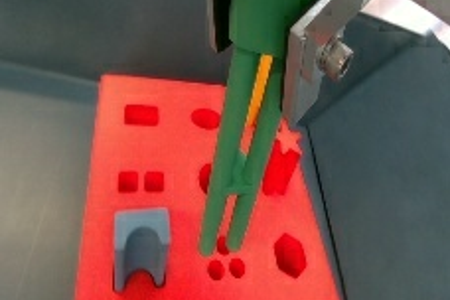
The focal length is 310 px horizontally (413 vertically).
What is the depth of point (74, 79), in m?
0.412
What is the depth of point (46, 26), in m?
0.384
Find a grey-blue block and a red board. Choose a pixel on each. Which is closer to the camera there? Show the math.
Grey-blue block: at (143, 235), depth ≈ 23.0 cm
Red board: at (150, 149), depth ≈ 32.6 cm
Depths: 23.0 < 32.6
Closer to the camera: grey-blue block
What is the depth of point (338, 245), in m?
0.382
